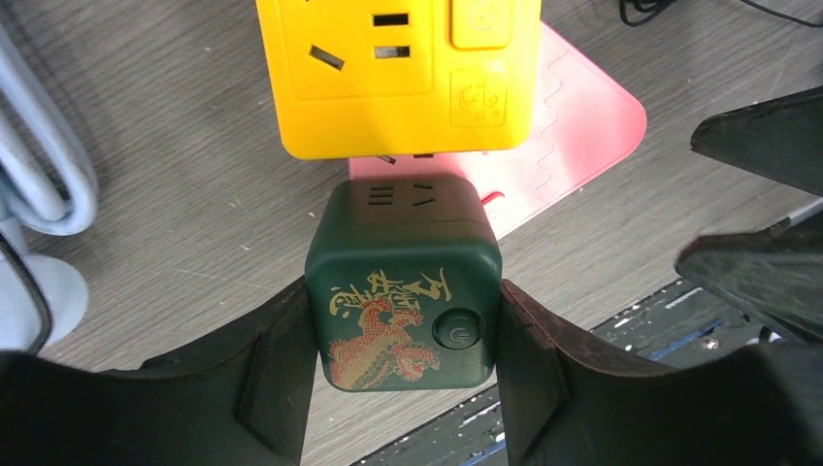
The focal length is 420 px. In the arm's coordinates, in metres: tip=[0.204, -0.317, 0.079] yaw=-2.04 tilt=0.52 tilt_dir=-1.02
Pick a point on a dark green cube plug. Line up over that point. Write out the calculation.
Dark green cube plug: pixel (404, 267)
Spot straight below the gripper: (404, 285)
Error right in the picture ~ -0.008 m
Error up in the picture ~ 0.024 m
Picture right, in the arm's axes = (cos(yaw), sin(yaw)) = (cos(-2.04), sin(-2.04)) = (-0.452, -0.892)
Picture up, in the arm's axes = (-sin(yaw), cos(yaw)) = (0.892, -0.452)
Move = error right * picture right + error up * picture up = -0.008 * (-0.452, -0.892) + 0.024 * (0.892, -0.452) = (0.025, -0.004) m
Goal = tip + move = (0.204, -0.317) + (0.025, -0.004) = (0.229, -0.321) m
Distance to move = sqrt(0.025**2 + (-0.004)**2) = 0.025 m
Lined up to begin with (within 0.02 m)? 0.025 >= 0.02, so no
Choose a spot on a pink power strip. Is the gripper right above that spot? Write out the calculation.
Pink power strip: pixel (590, 116)
Spot straight below the gripper: (404, 285)
Error right in the picture ~ 0.078 m
Error up in the picture ~ 0.053 m
Picture right, in the arm's axes = (cos(yaw), sin(yaw)) = (cos(-2.04), sin(-2.04)) = (-0.452, -0.892)
Picture up, in the arm's axes = (-sin(yaw), cos(yaw)) = (0.892, -0.452)
Move = error right * picture right + error up * picture up = 0.078 * (-0.452, -0.892) + 0.053 * (0.892, -0.452) = (0.012, -0.094) m
Goal = tip + move = (0.204, -0.317) + (0.012, -0.094) = (0.216, -0.411) m
Distance to move = sqrt(0.012**2 + (-0.094)**2) = 0.095 m
Lined up (within 0.02 m)? 0.095 >= 0.02, so no
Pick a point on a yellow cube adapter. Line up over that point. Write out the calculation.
Yellow cube adapter: pixel (401, 73)
Spot straight below the gripper: (404, 285)
Error right in the picture ~ -0.004 m
Error up in the picture ~ 0.072 m
Picture right, in the arm's axes = (cos(yaw), sin(yaw)) = (cos(-2.04), sin(-2.04)) = (-0.452, -0.892)
Picture up, in the arm's axes = (-sin(yaw), cos(yaw)) = (0.892, -0.452)
Move = error right * picture right + error up * picture up = -0.004 * (-0.452, -0.892) + 0.072 * (0.892, -0.452) = (0.066, -0.029) m
Goal = tip + move = (0.204, -0.317) + (0.066, -0.029) = (0.270, -0.346) m
Distance to move = sqrt(0.066**2 + (-0.029)**2) = 0.072 m
Lined up to begin with (within 0.02 m)? 0.072 >= 0.02, so no
